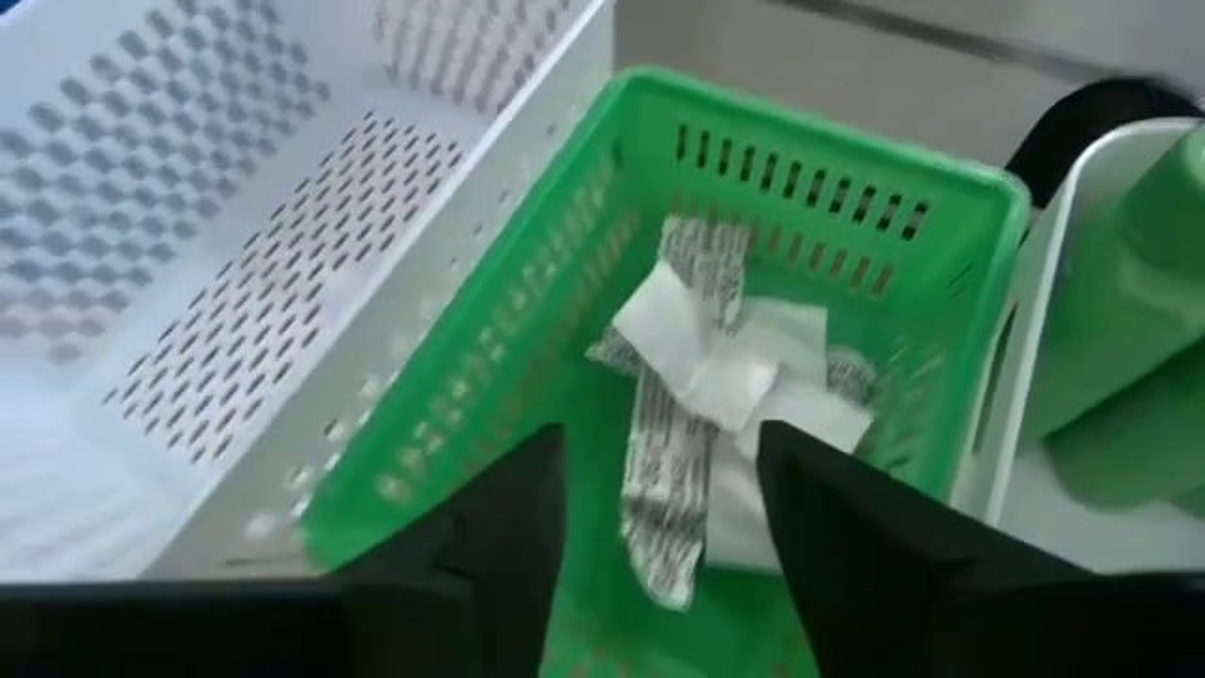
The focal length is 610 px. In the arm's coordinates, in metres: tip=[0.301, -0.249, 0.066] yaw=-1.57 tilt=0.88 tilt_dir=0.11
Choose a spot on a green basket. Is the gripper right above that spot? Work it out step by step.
Green basket: at (565, 300)
Spot straight below the gripper: (683, 520)
Error right in the image ≈ -0.032 m
Error up in the image ≈ 0.062 m
Image right, in the arm's axes = (cos(yaw), sin(yaw)) = (cos(-1.57), sin(-1.57)) = (0.001, -1.000)
Image up, in the arm's axes = (-sin(yaw), cos(yaw)) = (1.000, 0.001)
Move = error right × image right + error up × image up = -0.032 × (0.001, -1.000) + 0.062 × (1.000, 0.001) = (0.062, 0.032) m
Goal = tip + move = (0.301, -0.249) + (0.062, 0.032) = (0.363, -0.217) m
Distance to move = √(0.062² + 0.032²) = 0.070 m
Lined up (within 0.02 m)? 0.070 ≥ 0.02, so no
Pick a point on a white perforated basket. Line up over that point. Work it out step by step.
White perforated basket: at (226, 225)
Spot straight below the gripper: (683, 520)
Error right in the image ≈ -0.167 m
Error up in the image ≈ 0.112 m
Image right, in the arm's axes = (cos(yaw), sin(yaw)) = (cos(-1.57), sin(-1.57)) = (0.001, -1.000)
Image up, in the arm's axes = (-sin(yaw), cos(yaw)) = (1.000, 0.001)
Move = error right × image right + error up × image up = -0.167 × (0.001, -1.000) + 0.112 × (1.000, 0.001) = (0.112, 0.167) m
Goal = tip + move = (0.301, -0.249) + (0.112, 0.167) = (0.413, -0.082) m
Distance to move = √(0.112² + 0.167²) = 0.201 m
Lined up already (within 0.02 m)? 0.201 ≥ 0.02, so no
